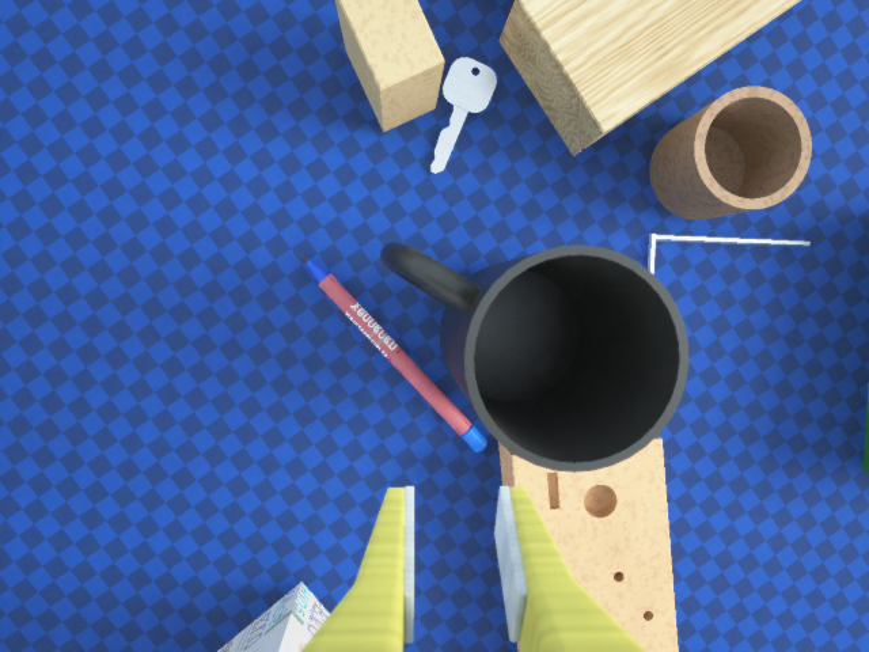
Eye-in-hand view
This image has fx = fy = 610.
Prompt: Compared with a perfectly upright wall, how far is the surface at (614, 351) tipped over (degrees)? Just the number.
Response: 0

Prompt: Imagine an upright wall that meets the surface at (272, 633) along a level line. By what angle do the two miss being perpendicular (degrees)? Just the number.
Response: 90

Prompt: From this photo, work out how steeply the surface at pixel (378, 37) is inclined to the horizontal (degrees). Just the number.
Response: 0

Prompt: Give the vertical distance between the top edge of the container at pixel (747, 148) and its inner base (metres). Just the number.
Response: 0.040

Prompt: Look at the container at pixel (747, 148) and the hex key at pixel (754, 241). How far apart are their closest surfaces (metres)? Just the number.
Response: 0.008

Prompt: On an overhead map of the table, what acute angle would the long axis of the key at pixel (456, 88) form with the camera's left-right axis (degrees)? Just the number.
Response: 67

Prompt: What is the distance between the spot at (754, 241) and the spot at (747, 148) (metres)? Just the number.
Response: 0.045

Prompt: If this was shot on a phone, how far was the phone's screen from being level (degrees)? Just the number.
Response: 5

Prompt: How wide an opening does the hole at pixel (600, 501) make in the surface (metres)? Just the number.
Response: 0.015

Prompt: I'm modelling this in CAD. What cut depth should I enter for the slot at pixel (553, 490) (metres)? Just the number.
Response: 0.004

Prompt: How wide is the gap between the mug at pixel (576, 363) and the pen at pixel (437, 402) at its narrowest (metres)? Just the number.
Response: 0.009

